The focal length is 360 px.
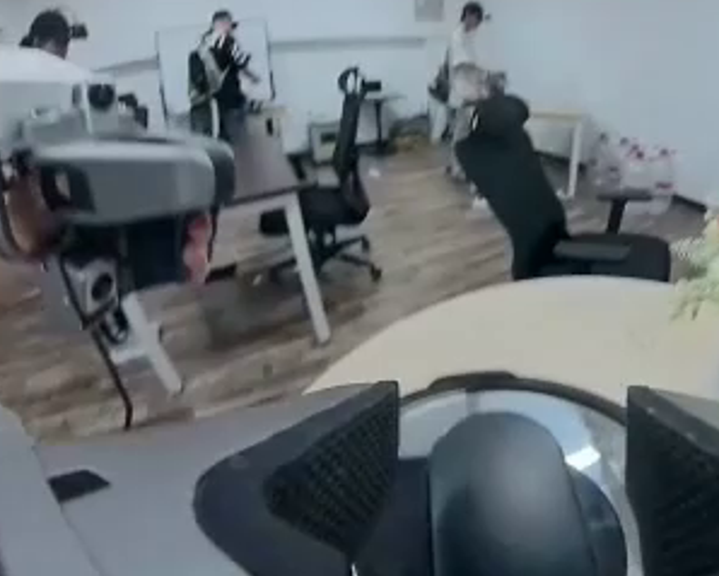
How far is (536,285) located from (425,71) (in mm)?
4797

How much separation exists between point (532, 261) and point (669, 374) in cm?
90.3

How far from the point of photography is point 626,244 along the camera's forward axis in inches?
45.70

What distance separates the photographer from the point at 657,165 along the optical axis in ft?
6.503

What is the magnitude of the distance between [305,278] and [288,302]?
56.6cm

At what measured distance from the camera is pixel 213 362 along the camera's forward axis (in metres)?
1.844

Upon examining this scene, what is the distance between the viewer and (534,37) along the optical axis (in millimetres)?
3127

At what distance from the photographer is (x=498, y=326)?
611mm

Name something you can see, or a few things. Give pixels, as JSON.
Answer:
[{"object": "black knob", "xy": [505, 526]}]

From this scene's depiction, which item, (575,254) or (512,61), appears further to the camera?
(512,61)

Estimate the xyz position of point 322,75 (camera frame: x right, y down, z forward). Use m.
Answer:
(-0.615, -2.541, 4.193)

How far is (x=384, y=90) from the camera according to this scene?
175.50 inches

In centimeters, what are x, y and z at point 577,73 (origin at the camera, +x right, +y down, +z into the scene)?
(205.1, -215.5, 273.7)

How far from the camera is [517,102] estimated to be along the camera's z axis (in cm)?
123.8

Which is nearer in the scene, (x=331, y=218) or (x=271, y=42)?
(x=331, y=218)

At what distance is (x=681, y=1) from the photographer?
1.454 meters

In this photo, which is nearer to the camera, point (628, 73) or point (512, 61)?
point (628, 73)

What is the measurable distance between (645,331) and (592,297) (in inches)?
5.09
